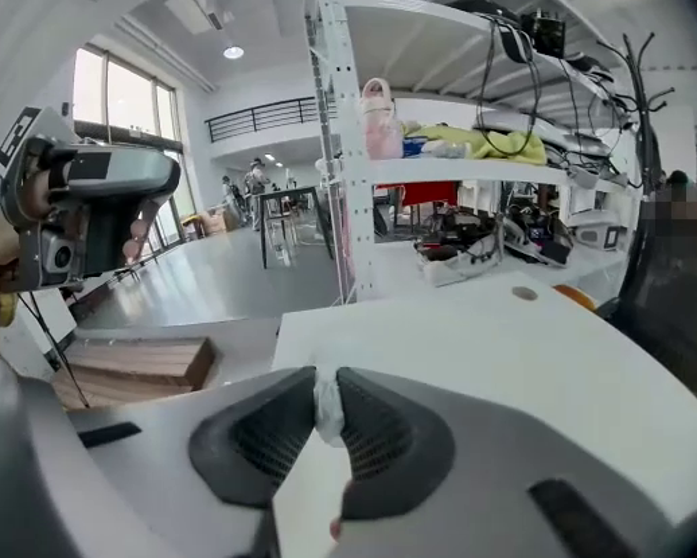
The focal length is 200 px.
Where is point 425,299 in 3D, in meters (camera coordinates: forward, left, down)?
(0.414, -0.161, 0.042)

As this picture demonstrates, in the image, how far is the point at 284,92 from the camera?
446.4cm

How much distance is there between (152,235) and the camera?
3095mm

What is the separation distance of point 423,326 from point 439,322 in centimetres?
3.1

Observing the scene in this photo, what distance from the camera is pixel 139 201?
97mm

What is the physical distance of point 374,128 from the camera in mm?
378

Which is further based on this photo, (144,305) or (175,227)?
(175,227)

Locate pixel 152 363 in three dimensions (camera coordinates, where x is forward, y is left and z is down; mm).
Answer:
(904, 1222, 568)

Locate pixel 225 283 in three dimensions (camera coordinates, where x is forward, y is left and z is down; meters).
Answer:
(1.696, 1.148, 0.048)

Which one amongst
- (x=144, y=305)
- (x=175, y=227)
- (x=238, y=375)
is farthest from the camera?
(x=175, y=227)

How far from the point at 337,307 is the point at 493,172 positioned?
0.51m

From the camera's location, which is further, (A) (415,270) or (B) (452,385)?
(A) (415,270)

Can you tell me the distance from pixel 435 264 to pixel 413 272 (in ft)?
0.38

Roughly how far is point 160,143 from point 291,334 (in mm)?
6116

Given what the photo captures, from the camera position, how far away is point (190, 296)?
4.925 ft

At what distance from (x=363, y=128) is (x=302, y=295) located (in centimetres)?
118.6

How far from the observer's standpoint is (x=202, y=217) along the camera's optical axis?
4.47m

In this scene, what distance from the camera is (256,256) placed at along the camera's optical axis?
236.6 centimetres

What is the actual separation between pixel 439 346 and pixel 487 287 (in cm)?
23.6

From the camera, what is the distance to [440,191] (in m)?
2.35

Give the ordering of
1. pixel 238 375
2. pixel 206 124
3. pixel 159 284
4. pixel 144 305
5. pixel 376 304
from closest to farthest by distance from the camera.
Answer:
pixel 376 304
pixel 238 375
pixel 144 305
pixel 159 284
pixel 206 124

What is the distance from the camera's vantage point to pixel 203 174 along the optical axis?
182.21 inches

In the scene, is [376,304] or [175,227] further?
[175,227]
